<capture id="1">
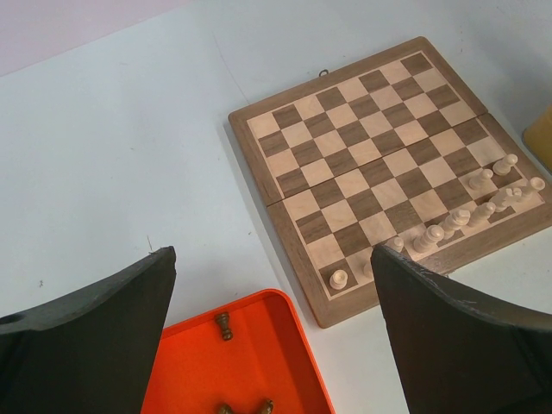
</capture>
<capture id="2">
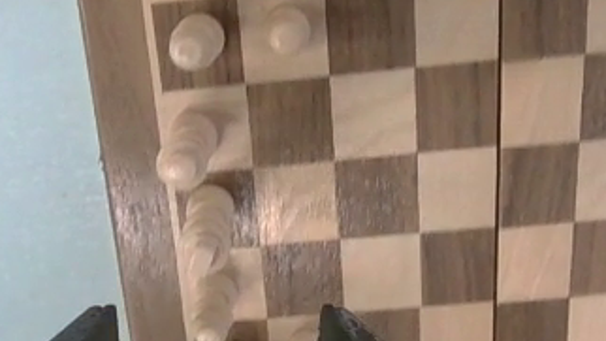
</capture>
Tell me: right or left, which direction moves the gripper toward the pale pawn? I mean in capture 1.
Right.

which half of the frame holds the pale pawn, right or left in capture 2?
Left.

